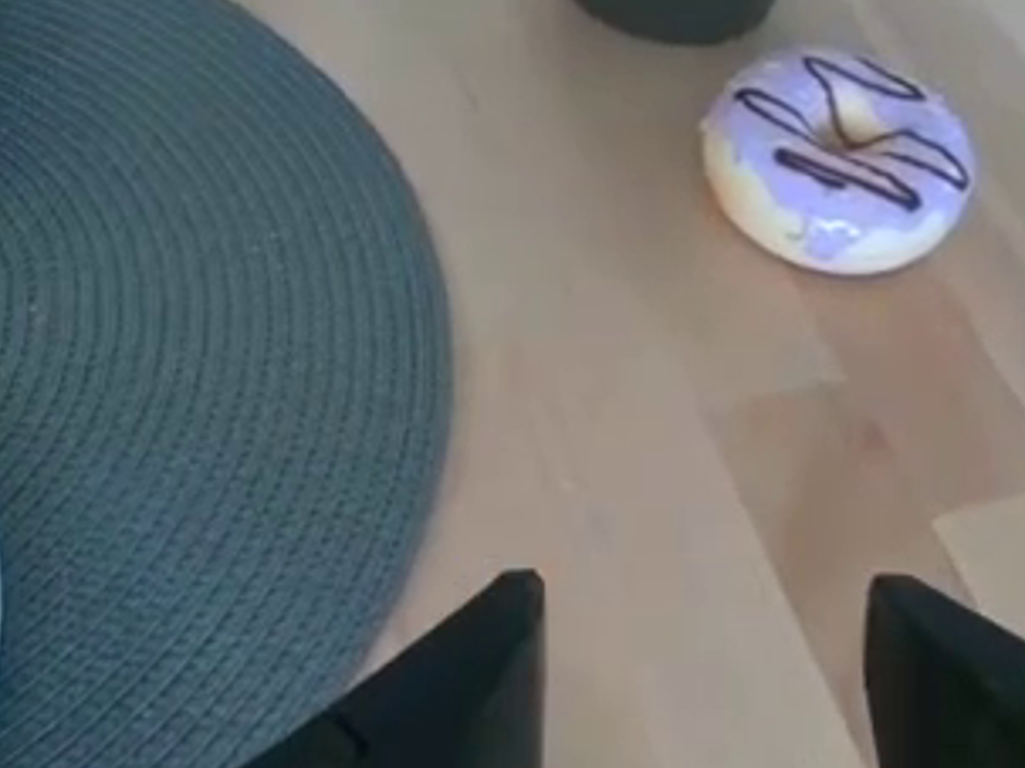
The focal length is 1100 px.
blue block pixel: no blue block in this image
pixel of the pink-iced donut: x=837, y=153
